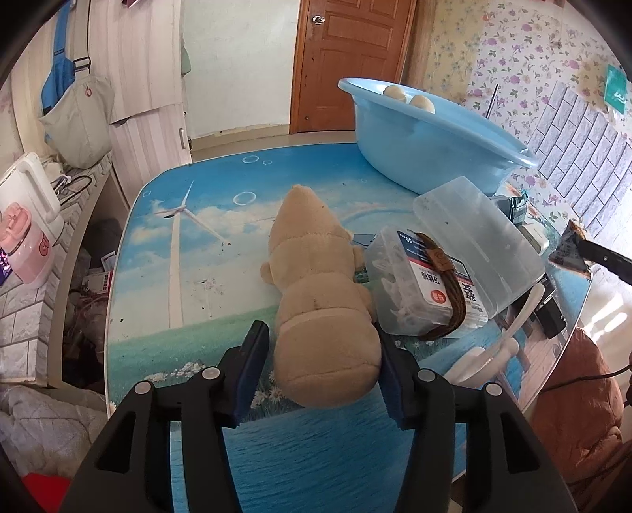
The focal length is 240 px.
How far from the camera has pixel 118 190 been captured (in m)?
0.66

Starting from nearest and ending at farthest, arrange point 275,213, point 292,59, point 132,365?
point 132,365 < point 275,213 < point 292,59

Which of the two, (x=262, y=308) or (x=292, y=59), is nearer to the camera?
(x=262, y=308)

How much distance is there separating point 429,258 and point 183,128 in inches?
40.75

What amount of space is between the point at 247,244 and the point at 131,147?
89.5cm

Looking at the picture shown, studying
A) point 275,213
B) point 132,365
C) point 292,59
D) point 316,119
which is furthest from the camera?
point 316,119

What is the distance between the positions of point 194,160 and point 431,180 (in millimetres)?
1475

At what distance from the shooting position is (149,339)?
0.377 ft

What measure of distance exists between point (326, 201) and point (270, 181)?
0.06 metres

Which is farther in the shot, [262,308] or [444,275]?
[262,308]

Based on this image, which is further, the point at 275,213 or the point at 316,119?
the point at 316,119

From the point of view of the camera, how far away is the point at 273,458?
8.6 centimetres

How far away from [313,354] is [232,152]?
1.53m

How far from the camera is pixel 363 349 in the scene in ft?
0.28

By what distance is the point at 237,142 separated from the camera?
1.42 metres

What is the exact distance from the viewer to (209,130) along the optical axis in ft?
4.23

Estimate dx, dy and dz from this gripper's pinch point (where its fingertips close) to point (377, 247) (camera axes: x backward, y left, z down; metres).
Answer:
(-0.001, -0.034, -0.044)

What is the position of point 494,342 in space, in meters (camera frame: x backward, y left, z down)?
(-0.131, -0.125, 0.055)

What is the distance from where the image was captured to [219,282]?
147mm

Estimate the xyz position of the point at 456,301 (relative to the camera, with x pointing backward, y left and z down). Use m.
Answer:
(-0.104, -0.068, 0.018)

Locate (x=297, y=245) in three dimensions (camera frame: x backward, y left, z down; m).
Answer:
(-0.117, 0.009, -0.009)

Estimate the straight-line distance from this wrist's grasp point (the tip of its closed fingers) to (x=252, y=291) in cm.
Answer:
4.6

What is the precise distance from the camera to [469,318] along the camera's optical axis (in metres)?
0.11

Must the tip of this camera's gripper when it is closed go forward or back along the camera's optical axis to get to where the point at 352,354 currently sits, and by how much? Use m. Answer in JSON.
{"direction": "back", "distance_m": 0.046}

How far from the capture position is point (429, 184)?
20.7 centimetres

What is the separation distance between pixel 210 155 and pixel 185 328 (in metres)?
1.49

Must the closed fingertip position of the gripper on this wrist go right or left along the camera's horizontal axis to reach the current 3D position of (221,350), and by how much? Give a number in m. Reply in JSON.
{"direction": "left", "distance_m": 0.051}
